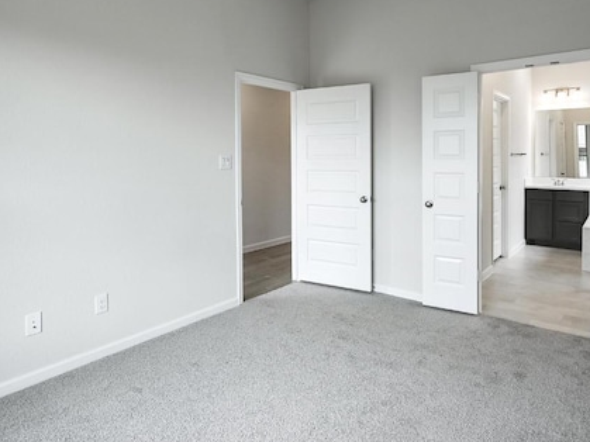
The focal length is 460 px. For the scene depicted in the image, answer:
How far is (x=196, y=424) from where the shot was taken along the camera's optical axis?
2316mm

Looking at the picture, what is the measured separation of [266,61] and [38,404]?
3.25 meters

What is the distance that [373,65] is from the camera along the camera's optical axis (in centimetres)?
436

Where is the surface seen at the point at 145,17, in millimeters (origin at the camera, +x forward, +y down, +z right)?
(3263, -1441, -1052)

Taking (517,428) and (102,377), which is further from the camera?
(102,377)

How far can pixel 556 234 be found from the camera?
636 cm

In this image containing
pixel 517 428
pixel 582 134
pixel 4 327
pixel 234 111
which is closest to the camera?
pixel 517 428

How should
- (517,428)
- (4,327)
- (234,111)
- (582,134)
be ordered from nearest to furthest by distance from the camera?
(517,428) → (4,327) → (234,111) → (582,134)

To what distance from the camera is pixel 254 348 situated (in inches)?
127

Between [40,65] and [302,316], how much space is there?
2567 millimetres

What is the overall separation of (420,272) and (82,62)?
10.4 ft

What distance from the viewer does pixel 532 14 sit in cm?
341

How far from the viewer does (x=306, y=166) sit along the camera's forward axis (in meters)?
4.74

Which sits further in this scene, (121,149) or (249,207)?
(249,207)

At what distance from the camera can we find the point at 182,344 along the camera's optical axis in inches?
131

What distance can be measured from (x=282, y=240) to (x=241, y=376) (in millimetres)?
4537

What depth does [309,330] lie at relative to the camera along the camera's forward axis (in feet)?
11.6

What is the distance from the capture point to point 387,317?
380 centimetres

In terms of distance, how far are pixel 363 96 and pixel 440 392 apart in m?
2.77

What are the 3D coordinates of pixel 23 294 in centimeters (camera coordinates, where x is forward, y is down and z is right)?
(272, 42, -156)

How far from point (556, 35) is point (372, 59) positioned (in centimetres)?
161

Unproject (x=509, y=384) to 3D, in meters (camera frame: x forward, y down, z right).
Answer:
(2.60, 0.94, 1.22)

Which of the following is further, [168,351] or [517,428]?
[168,351]
